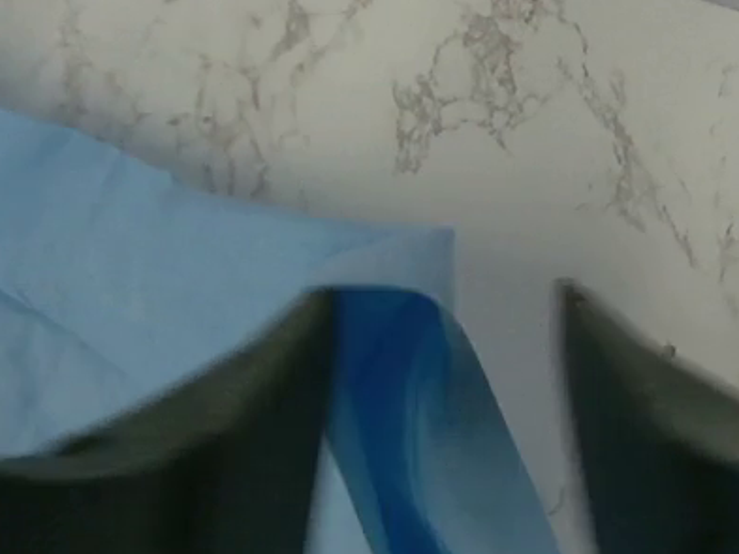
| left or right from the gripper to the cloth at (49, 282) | left |
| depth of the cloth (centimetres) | 33.3 |
